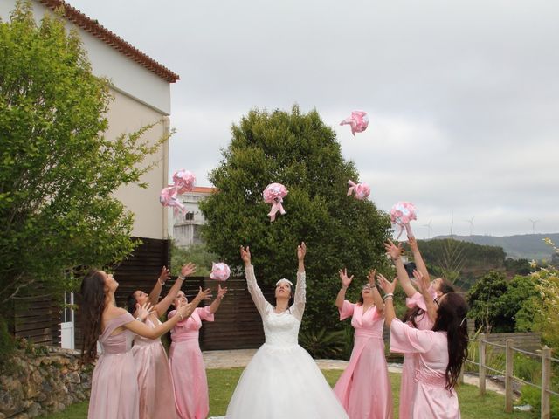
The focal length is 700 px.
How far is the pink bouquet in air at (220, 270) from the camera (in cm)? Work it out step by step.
Edges: (210, 273), (230, 273)
Real size ≈ 30.1 cm
Size in pixels = 230 − 210 = 20 px
Depth = focal length × real size / size in pixels = 700 × 30.1 / 20 = 1053.5 cm
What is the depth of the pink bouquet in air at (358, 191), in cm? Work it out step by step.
Edges: (347, 190), (370, 189)
Real size ≈ 29.5 cm
Size in pixels = √((370 − 347)² + (190 − 189)²) = 23 px
Depth = focal length × real size / size in pixels = 700 × 29.5 / 23 = 897.8 cm
